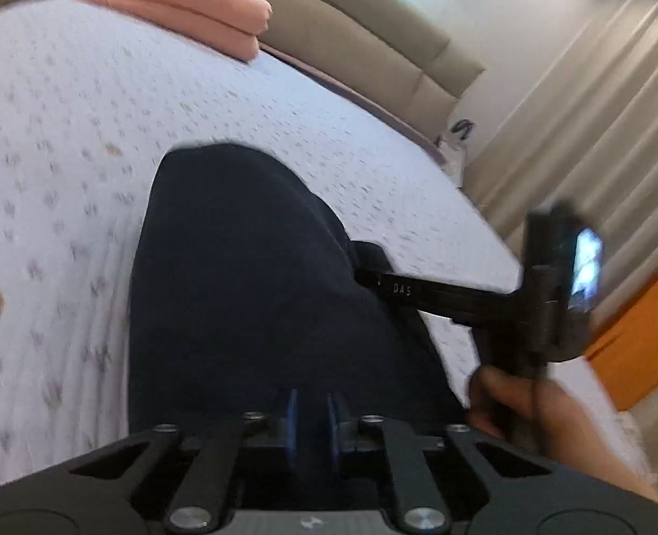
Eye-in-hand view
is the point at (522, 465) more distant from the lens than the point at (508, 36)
Nope.
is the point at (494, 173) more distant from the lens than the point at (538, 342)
Yep.
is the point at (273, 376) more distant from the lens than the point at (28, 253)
Nope.
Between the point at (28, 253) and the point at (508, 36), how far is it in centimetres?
A straight line from the point at (508, 36) to the point at (28, 253) would be 258.9 centimeters long.
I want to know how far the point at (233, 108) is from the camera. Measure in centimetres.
The point at (233, 108) appears at a camera distance of 62.9 centimeters.
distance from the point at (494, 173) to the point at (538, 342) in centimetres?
The vector from the point at (494, 173) to the point at (538, 342) has a length of 236.3 centimeters.
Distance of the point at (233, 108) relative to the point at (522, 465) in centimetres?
The point at (522, 465) and the point at (233, 108) sit about 66.9 centimeters from each other.
